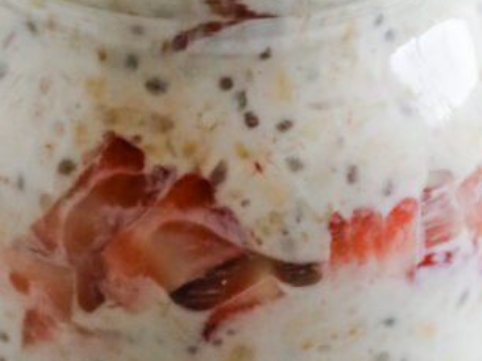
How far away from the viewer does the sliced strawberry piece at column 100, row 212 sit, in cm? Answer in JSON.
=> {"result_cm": 31.0}
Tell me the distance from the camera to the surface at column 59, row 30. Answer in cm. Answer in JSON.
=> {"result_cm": 31.3}
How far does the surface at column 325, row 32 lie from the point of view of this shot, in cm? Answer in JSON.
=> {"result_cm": 31.1}
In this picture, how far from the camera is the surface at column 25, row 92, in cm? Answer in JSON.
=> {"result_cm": 31.4}
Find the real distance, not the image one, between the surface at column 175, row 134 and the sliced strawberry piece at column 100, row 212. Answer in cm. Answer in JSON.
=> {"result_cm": 1.4}
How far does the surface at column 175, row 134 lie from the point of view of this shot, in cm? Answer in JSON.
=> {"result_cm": 30.8}
